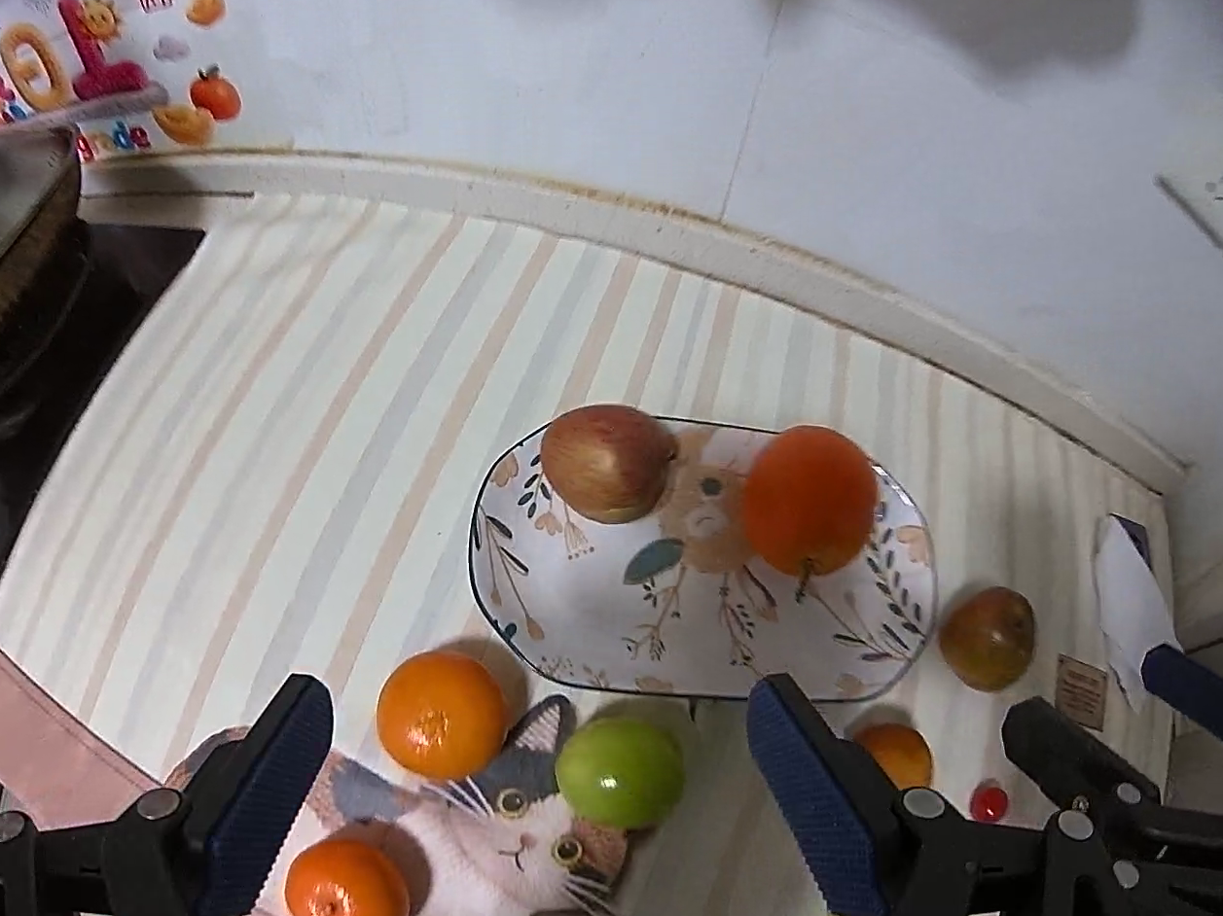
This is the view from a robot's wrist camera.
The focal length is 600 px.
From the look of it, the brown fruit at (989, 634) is 0.267 metres from the camera.
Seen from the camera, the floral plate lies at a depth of 0.319 metres.
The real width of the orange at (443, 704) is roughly 0.061 metres.
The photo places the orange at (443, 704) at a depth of 0.258 metres.
